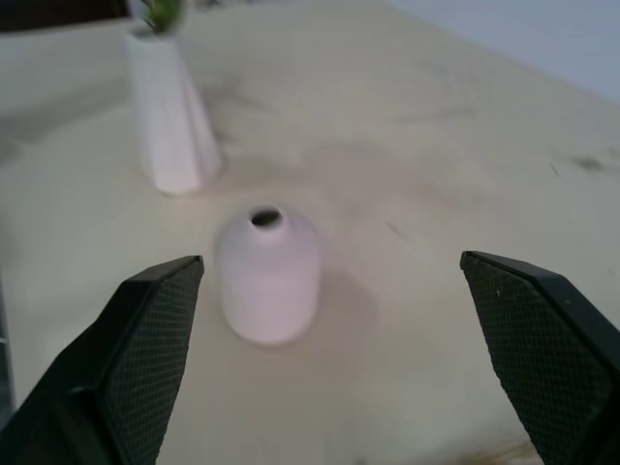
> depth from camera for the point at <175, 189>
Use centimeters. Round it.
36 centimetres.
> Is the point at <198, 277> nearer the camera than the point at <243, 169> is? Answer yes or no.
Yes.
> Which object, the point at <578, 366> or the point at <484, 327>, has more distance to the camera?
The point at <484, 327>.
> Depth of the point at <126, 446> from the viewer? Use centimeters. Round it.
6 centimetres.
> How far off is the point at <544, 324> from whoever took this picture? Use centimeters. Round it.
7 centimetres.
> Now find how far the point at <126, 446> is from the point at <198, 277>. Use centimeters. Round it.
5 centimetres.
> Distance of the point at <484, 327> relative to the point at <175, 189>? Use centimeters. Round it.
33 centimetres.
